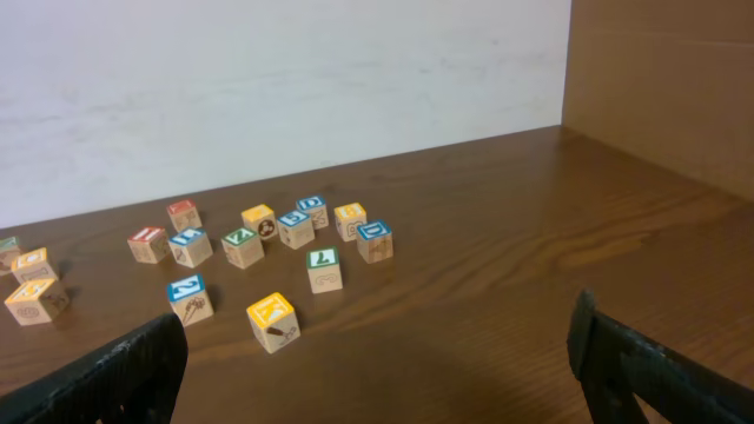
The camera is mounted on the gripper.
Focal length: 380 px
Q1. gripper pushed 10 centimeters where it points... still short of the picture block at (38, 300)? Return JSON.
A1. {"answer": true}

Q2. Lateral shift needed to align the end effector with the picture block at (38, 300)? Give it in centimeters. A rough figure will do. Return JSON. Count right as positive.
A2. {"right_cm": -31}

